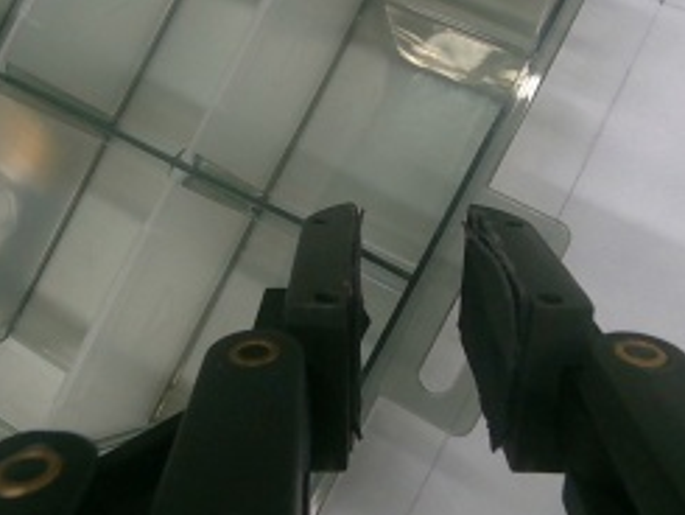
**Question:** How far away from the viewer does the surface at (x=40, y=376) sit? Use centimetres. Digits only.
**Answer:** 16.2

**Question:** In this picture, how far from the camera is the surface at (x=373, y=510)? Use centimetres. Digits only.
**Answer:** 14.1

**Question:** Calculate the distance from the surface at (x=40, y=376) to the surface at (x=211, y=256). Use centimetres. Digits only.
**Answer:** 6.1

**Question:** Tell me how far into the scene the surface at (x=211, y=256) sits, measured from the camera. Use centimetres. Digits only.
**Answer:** 14.2

